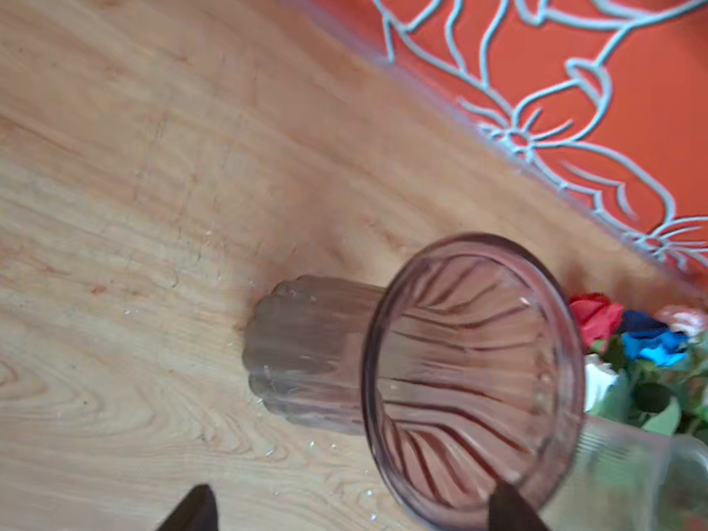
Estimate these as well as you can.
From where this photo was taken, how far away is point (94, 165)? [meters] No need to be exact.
0.30 m
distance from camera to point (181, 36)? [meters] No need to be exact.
0.33 m
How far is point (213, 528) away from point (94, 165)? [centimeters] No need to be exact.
28 cm
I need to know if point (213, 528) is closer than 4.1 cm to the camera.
Nope
